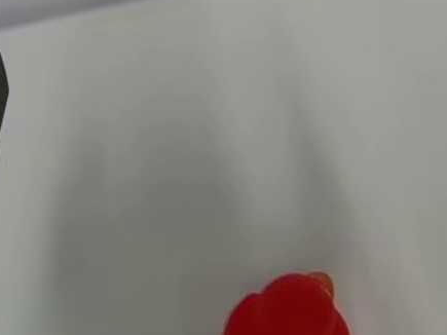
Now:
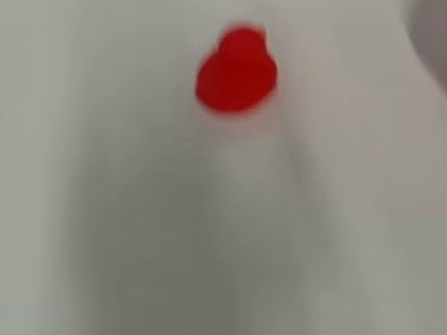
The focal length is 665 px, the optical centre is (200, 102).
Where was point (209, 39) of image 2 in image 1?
[239, 259]
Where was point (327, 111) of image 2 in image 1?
out of view
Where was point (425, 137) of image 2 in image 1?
out of view
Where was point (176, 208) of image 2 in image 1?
out of view
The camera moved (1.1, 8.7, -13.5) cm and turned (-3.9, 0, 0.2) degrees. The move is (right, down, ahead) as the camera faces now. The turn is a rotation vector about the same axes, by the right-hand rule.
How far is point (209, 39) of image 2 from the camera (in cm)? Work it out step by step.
Match in image 1: (239, 259)
Lens distortion: small
Corrected for the turn = (239, 259) rotated by (3.9, 0, -0.2) degrees = (239, 212)
Shift in y = 212 - 39 = 173 px
Pixels from centre = 212 - 102 = 110 px
Depth = (focal length * move down - pixels from centre * move ahead) / shift = (665 * 8.7 - 110 * (-13.5)) / 173 = (5785.5 - (-1485)) / 173 = 7270.5 / 173 = 42.0 cm
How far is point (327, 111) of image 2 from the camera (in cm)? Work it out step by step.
Match in image 1: out of view, so can't triangulate
Estimated depth ≈ 37.3 cm
